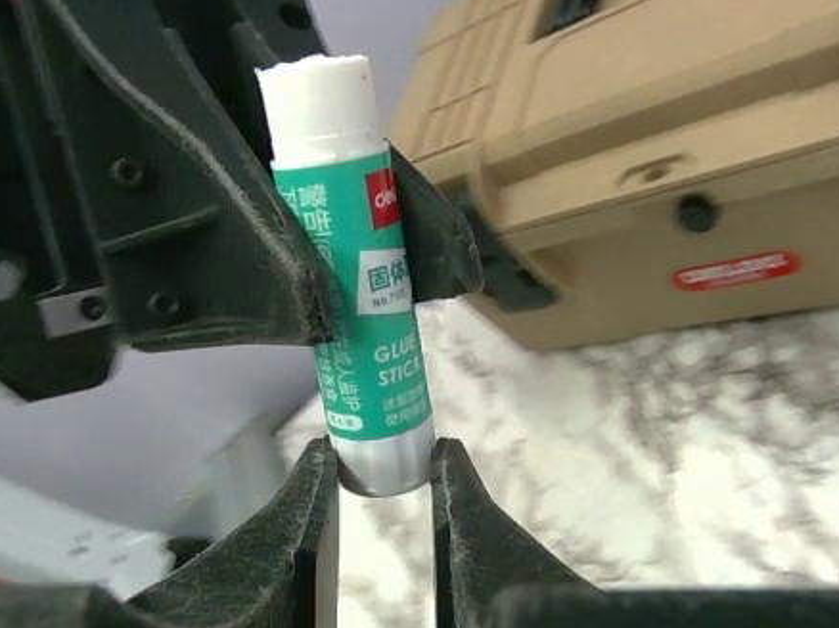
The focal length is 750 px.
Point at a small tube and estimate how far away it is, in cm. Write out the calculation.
Position in the image: (334, 179)
Opposite edges: (308, 57), (401, 491)
Apparent size = sqrt((401 - 308)**2 + (491 - 57)**2) = 444 px
Physical size ~ 7.3 cm
Depth = focal length * physical size / apparent size = 750 * 7.3 / 444 = 12.3 cm
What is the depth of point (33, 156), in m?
0.172
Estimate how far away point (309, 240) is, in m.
0.117
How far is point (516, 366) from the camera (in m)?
0.648
